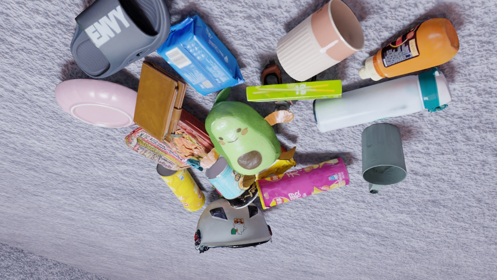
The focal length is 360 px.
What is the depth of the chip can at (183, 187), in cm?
101.7
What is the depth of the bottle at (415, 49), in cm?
55.5
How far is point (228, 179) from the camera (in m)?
0.869
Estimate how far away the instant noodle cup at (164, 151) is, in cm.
80.7
